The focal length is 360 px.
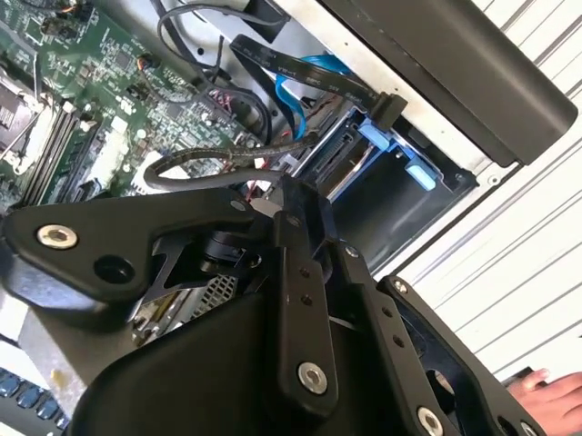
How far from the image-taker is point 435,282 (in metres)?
0.380

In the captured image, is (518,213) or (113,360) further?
(518,213)

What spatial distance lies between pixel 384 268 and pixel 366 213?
0.151 ft

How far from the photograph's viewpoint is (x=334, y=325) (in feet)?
0.298

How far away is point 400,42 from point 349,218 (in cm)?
11.4

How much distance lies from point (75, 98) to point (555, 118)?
36.3 centimetres

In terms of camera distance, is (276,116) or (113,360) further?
(276,116)

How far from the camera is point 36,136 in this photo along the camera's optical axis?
34.8cm

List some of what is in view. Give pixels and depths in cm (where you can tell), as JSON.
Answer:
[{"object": "blue flat wire", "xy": [291, 102]}, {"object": "disk", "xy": [341, 159], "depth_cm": 19.0}, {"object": "plug", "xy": [391, 104], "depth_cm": 13.3}]

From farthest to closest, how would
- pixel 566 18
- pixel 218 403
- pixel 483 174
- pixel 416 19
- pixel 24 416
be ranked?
pixel 24 416 > pixel 566 18 > pixel 483 174 > pixel 416 19 > pixel 218 403

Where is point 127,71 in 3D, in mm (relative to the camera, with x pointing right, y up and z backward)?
(-142, 127, -312)

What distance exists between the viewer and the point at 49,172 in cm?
34.4

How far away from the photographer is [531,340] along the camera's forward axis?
390 mm

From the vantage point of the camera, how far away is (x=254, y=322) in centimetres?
8.1

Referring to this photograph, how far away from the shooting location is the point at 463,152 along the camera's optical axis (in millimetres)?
160

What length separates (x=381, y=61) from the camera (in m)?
0.150

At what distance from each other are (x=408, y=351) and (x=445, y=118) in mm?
111

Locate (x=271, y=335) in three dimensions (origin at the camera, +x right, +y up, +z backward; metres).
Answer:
(-0.004, -0.025, -0.074)
